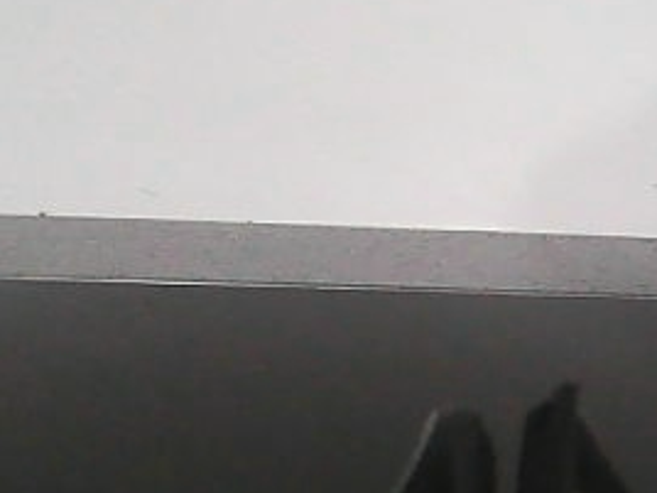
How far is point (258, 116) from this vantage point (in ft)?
1.854

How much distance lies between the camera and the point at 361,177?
22.49 inches

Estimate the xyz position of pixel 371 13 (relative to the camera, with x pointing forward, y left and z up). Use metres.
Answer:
(0.545, -0.019, 0.105)

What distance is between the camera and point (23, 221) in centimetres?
57.9

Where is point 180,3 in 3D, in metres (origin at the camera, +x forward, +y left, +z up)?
(0.550, 0.066, 0.109)

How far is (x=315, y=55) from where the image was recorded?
0.553 meters

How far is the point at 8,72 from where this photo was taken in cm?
56.7

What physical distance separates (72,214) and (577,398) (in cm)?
28.0

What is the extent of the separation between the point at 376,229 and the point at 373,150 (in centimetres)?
3.7

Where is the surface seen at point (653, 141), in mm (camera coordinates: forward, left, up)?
(554, -152, 49)

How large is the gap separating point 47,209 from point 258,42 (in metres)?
0.126

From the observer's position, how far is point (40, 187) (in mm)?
585

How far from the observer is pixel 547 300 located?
0.479m

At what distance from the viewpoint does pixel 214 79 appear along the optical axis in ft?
1.840

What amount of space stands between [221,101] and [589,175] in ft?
0.573

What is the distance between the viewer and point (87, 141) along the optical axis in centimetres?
57.5

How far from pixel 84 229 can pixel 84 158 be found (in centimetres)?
3.4
